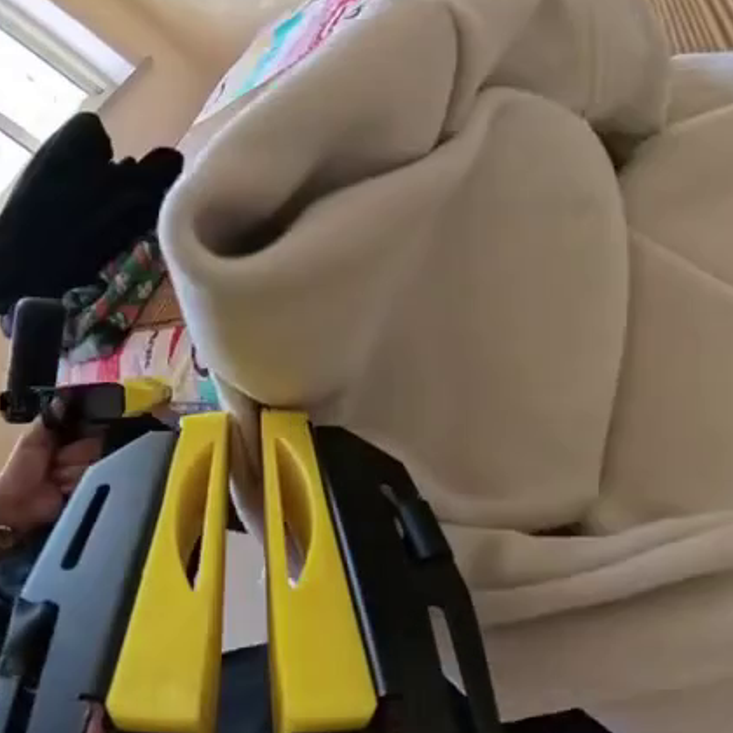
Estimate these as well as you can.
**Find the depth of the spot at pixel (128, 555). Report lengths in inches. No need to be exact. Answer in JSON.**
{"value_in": 3}

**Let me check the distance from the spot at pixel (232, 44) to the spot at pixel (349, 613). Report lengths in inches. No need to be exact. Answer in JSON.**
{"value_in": 100}

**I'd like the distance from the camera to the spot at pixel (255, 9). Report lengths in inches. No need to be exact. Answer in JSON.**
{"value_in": 71}

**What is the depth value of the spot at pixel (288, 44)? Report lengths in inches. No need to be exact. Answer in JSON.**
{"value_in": 54}

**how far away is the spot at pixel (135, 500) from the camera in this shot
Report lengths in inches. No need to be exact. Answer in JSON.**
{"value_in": 3}

